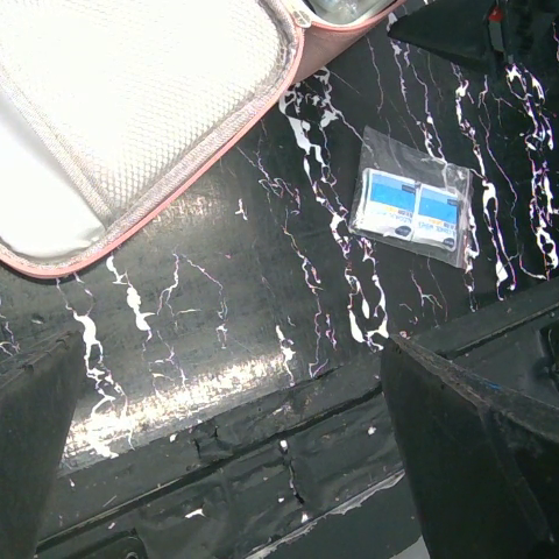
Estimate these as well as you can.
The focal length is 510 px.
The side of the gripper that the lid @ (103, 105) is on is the left.
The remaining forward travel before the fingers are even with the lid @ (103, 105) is 16.5 centimetres.
